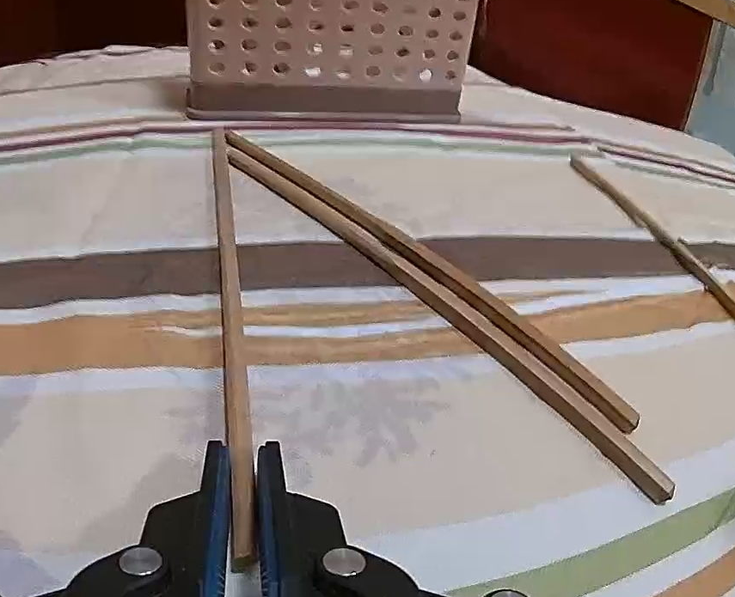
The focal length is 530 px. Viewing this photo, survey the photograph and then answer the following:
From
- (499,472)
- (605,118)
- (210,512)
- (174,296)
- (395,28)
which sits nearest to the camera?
(210,512)

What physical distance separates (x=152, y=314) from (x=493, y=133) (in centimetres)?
27.1

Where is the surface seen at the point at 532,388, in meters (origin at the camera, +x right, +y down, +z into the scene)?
(0.057, 0.029, 0.172)

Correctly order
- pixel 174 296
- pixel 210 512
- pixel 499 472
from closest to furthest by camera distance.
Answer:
pixel 210 512
pixel 499 472
pixel 174 296

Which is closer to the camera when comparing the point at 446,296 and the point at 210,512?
the point at 210,512

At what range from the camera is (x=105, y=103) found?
0.314 meters

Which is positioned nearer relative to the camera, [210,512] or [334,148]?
[210,512]

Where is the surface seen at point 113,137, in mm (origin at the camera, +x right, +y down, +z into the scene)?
(-142, -96, 270)

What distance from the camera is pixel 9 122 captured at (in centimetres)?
28.3

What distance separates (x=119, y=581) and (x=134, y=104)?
329 millimetres

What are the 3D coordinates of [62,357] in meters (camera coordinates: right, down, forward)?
(-0.095, 0.018, 0.145)

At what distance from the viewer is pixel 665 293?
23.7cm

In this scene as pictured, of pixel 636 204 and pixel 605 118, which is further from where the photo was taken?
pixel 605 118

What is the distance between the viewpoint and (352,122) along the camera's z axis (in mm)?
321

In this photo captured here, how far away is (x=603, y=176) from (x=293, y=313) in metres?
0.253

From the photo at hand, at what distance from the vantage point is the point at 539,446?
0.153 metres

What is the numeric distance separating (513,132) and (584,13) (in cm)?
43.8

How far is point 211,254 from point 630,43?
713 millimetres

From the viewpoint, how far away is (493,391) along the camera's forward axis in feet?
0.549

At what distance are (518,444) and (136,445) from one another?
11.1cm

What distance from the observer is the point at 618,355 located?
0.193m

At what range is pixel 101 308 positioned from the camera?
0.540ft

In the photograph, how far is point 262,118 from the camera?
0.309m
